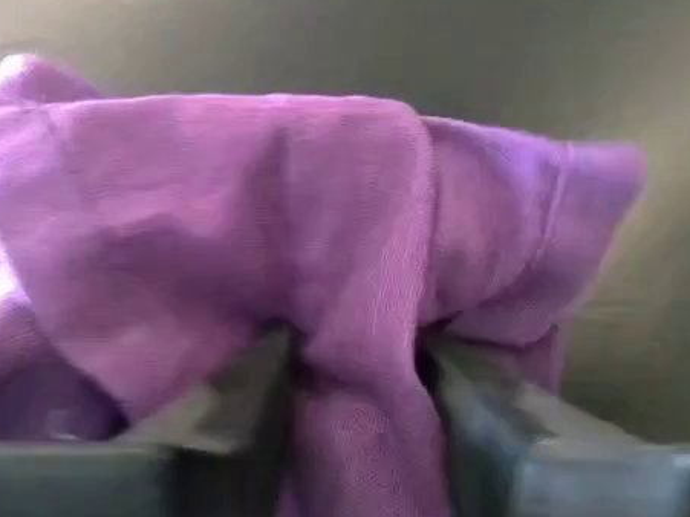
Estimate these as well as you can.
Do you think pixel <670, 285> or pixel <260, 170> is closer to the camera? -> Pixel <260, 170>, it seems.
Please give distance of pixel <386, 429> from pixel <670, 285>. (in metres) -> About 0.066m.
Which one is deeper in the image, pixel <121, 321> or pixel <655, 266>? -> Pixel <655, 266> sits farther back.
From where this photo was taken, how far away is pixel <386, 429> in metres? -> That's 0.082m.
